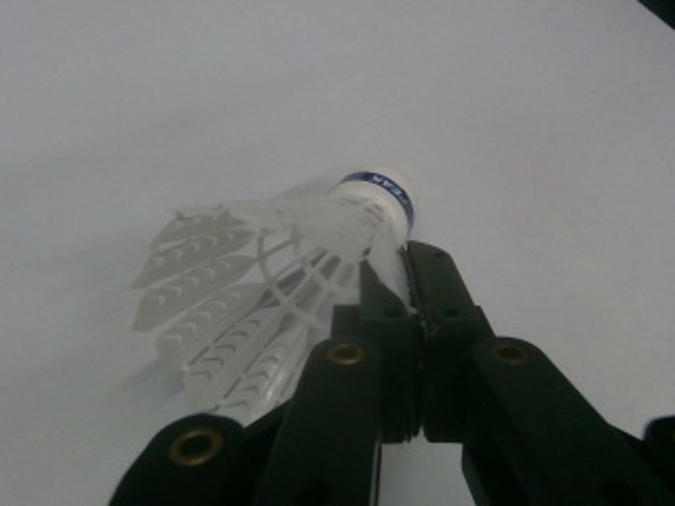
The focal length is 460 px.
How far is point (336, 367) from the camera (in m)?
0.068
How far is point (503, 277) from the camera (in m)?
0.161
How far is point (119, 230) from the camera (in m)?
0.131
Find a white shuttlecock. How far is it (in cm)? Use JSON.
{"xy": [252, 268], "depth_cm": 11.5}
